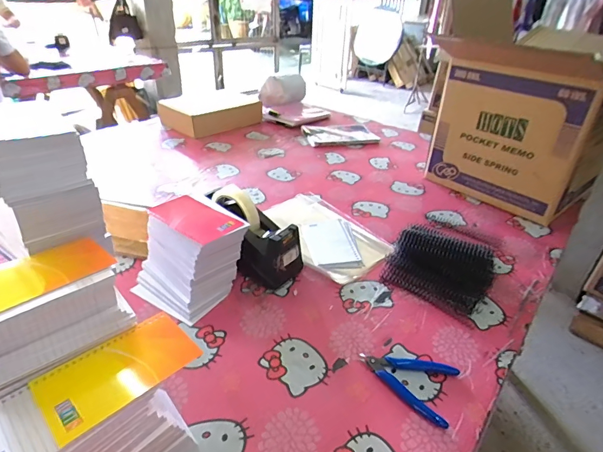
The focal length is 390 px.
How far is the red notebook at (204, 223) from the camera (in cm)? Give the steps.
Opposite edges: (149, 211), (247, 226)
Physical span parallel to the image plane ≈ 15.0 cm
Apparent span = sqrt((247 - 149)^2 + (226 - 211)^2) = 99 px
Depth = focal length * physical span / apparent span = 390 * 15.0 / 99 = 59.1 cm
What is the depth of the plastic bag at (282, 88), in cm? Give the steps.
Opposite edges: (259, 93), (306, 87)
Physical span parallel to the image plane ≈ 17.9 cm
Apparent span = sqrt((306 - 259)^2 + (93 - 87)^2) = 47 px
Depth = focal length * physical span / apparent span = 390 * 17.9 / 47 = 148.5 cm
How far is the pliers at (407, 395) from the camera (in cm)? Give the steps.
Opposite edges: (360, 354), (458, 375)
Physical span parallel to the image plane ≈ 12.5 cm
Apparent span = sqrt((458 - 360)^2 + (375 - 354)^2) = 100 px
Depth = focal length * physical span / apparent span = 390 * 12.5 / 100 = 48.8 cm
